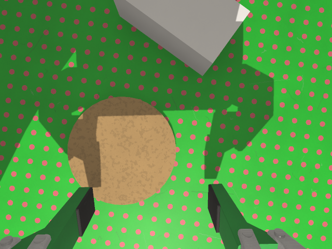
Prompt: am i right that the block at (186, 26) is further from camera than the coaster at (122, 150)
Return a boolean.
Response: false

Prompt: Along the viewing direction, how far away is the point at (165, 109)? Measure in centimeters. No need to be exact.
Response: 16 cm

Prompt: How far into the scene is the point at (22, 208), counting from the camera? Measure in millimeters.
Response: 161 mm

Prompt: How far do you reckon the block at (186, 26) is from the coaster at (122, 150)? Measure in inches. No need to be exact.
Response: 4 in

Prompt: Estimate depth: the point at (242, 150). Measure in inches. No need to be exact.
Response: 6 in

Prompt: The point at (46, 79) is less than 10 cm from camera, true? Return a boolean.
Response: false

